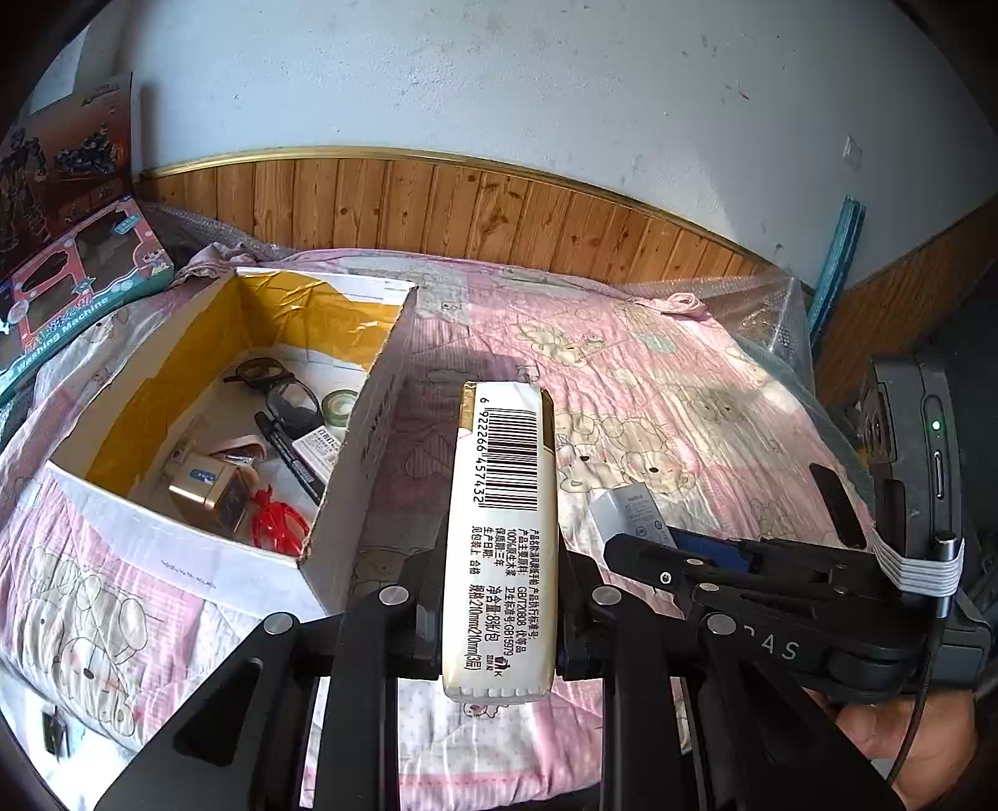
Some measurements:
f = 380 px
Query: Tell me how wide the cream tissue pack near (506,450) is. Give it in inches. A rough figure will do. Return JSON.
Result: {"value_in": 1}
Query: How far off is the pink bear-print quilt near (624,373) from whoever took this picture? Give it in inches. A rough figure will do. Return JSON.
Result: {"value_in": 22}
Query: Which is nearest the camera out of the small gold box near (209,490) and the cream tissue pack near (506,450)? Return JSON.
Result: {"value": "cream tissue pack"}
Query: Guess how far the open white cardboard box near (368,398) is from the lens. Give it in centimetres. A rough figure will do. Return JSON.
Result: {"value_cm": 24}
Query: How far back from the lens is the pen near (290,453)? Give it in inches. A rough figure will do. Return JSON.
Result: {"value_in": 12}
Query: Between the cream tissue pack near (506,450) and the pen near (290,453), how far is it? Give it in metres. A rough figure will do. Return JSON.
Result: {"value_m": 0.30}
